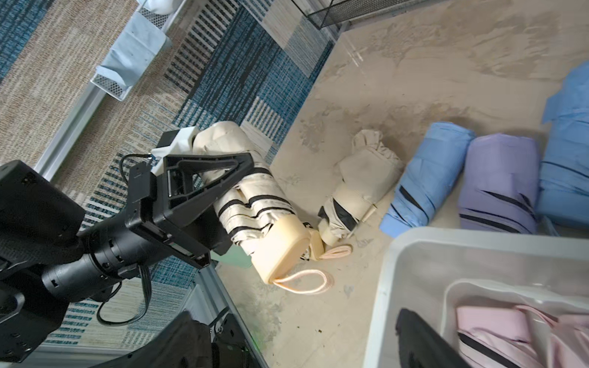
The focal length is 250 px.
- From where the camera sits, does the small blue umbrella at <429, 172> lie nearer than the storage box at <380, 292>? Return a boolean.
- False
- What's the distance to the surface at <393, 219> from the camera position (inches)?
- 13.6 in.
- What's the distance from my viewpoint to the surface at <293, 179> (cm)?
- 59.0 cm.
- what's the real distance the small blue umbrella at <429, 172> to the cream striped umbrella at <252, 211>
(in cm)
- 24.3 cm.
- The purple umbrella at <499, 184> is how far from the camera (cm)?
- 26.3 cm.
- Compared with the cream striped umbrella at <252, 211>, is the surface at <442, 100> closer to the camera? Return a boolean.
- False
